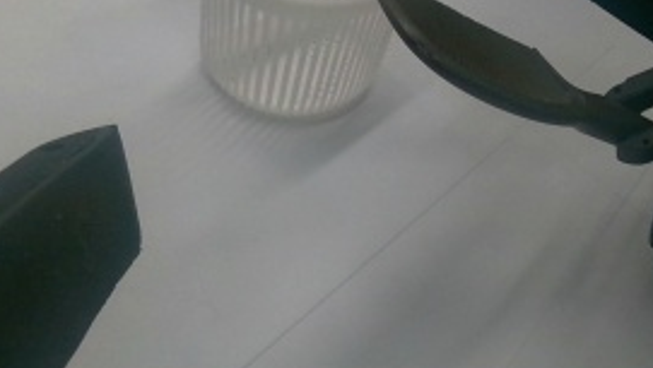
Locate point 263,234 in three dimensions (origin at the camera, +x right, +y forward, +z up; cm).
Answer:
(-3.3, 28.6, -2.7)

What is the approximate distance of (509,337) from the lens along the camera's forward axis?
0.279 meters

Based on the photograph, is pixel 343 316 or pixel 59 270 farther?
pixel 343 316

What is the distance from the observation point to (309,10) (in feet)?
0.864

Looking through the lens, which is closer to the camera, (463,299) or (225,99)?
(463,299)

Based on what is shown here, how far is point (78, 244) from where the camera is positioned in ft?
0.243

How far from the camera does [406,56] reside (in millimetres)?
410

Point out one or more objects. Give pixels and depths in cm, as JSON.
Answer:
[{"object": "comb", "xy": [478, 42], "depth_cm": 19.4}]

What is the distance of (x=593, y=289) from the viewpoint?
312 mm

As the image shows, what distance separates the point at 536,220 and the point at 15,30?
35.0 cm

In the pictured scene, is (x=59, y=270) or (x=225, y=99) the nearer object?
(x=59, y=270)

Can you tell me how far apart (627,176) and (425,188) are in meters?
0.176

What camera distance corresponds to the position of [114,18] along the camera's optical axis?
0.361 meters

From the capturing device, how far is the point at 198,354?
24.0cm

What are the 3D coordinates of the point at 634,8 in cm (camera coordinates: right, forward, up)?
(45.7, 74.6, 26.1)

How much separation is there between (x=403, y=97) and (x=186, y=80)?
0.493 feet

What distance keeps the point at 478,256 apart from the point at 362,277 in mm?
76

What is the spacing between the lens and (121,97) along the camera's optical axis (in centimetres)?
32.1
